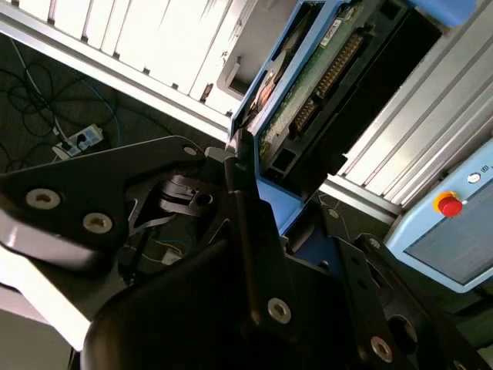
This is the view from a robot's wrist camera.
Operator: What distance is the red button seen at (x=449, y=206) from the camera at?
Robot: approximately 43.5 centimetres
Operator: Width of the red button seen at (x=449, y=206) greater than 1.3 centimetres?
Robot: yes
